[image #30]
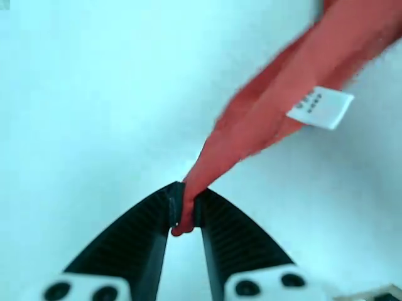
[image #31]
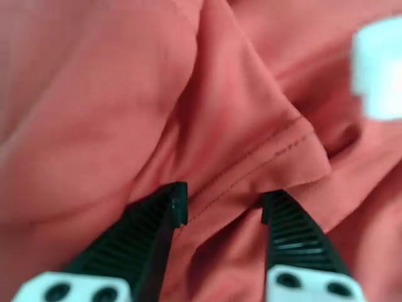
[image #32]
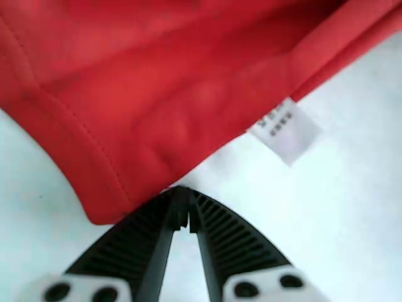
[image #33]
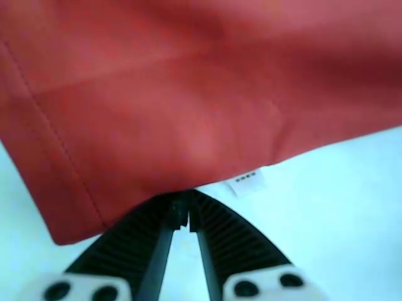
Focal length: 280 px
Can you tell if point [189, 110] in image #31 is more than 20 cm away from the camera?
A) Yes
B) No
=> B
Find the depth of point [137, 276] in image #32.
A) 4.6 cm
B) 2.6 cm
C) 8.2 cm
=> C
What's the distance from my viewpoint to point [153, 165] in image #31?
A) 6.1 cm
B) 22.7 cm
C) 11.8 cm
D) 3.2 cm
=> C
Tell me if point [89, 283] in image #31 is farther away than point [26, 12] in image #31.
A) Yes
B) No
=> B
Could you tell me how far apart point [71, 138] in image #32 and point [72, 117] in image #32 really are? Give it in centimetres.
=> 0.8 cm
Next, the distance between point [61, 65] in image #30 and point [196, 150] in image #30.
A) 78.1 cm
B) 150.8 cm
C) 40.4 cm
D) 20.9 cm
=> D
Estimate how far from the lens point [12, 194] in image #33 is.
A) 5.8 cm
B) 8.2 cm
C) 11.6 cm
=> C
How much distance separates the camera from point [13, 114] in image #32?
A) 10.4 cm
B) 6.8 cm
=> A
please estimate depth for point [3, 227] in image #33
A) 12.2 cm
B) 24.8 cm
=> A
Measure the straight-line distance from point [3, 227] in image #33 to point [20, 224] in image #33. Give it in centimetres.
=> 0.8 cm
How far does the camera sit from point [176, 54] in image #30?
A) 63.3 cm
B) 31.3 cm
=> B
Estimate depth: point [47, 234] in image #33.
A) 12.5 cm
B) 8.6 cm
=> A
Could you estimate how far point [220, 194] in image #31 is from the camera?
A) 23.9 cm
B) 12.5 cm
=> B
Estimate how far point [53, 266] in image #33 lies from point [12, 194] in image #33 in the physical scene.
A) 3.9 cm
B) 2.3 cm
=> A
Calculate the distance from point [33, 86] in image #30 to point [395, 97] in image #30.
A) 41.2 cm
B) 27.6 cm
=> A
